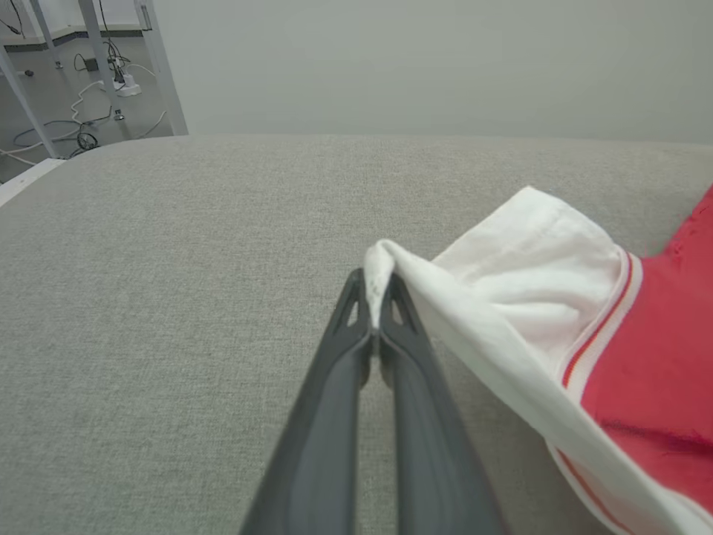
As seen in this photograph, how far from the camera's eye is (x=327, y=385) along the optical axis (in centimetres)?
6.9

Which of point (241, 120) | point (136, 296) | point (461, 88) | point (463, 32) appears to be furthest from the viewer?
point (241, 120)

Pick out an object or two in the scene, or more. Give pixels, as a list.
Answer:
- white sleeve (537, 290)

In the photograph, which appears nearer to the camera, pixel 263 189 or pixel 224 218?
pixel 224 218

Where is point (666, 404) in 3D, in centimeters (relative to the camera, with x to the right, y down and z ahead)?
(13.1, 5.8, 14.9)

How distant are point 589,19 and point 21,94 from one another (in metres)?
1.472

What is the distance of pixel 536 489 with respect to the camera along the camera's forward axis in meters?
0.153

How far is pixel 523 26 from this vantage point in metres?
0.529

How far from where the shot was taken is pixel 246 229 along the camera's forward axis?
26.6 centimetres

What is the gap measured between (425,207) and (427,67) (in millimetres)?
407

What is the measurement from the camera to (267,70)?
1.925 feet

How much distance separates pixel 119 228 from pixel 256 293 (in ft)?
0.450

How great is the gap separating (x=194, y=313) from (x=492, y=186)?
0.255 meters

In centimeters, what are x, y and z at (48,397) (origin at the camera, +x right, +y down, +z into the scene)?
(-15.4, 6.5, 17.7)

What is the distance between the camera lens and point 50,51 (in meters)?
2.018

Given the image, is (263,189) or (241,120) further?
(241,120)

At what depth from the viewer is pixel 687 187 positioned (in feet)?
1.045

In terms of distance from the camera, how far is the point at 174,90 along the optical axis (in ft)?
2.037
